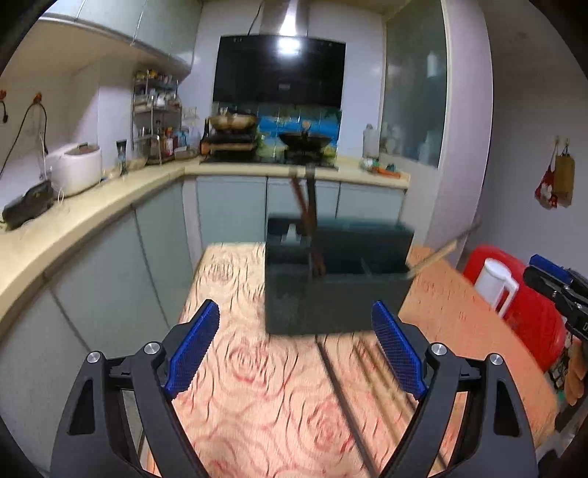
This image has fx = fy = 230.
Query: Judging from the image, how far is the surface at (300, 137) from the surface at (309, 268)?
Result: 102.3 cm
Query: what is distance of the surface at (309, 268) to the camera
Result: 26.5 cm
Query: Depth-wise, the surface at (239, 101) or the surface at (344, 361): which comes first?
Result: The surface at (344, 361)
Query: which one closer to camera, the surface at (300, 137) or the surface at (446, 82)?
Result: The surface at (446, 82)
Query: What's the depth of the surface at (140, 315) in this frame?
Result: 67.3 cm
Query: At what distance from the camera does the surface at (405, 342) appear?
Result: 7.7 cm
